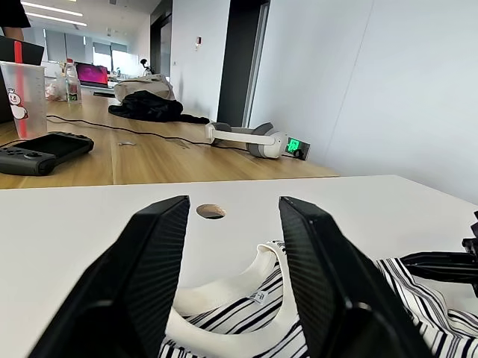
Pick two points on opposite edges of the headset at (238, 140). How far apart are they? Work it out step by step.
True size ~ 28.7 cm
Edges: (207, 140), (287, 140)
Apparent size = 287 - 207 = 80 px
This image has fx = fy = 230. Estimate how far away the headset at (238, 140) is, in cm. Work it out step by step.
Depth = focal length * true size / apparent size = 230 * 28.7 / 80 = 82.5 cm
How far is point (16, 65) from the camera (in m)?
0.467
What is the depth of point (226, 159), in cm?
69.8
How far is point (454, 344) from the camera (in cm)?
19.8
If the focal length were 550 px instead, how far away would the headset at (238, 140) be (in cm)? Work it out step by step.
Depth = focal length * true size / apparent size = 550 * 28.7 / 80 = 197.3 cm
